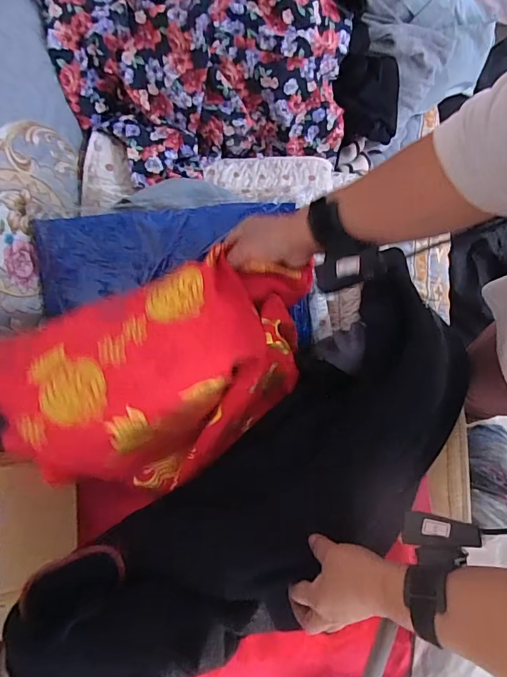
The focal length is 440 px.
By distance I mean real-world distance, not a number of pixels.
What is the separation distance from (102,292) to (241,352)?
212 mm

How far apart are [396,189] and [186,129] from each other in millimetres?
389

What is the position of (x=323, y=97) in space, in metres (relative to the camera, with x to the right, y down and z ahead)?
(0.114, -0.379, 0.673)

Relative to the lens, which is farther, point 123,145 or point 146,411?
point 123,145

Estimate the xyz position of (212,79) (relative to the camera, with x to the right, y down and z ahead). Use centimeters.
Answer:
(-5.4, -37.1, 63.3)

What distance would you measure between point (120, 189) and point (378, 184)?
1.226 ft

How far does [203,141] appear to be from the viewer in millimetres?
674

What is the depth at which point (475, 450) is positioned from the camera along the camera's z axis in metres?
1.00

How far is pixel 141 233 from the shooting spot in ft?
1.85

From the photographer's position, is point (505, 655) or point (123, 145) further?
point (123, 145)

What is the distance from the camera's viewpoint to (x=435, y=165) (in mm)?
379

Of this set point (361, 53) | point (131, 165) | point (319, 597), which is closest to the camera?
point (319, 597)

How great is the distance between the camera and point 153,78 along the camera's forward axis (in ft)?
2.02

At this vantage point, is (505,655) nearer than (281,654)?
Yes

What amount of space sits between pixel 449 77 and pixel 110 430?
833 millimetres

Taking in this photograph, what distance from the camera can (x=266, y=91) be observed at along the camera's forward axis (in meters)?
0.64

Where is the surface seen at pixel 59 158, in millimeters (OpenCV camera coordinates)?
(-250, -238, 611)

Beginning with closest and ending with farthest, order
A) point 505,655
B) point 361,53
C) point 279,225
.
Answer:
1. point 505,655
2. point 279,225
3. point 361,53

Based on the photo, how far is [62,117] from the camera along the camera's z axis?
0.61 meters

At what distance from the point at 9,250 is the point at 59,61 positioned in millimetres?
253

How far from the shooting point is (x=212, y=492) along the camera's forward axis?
0.55 metres

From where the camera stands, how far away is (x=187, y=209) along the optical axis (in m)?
0.57

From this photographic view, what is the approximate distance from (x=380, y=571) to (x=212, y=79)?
25.67 inches
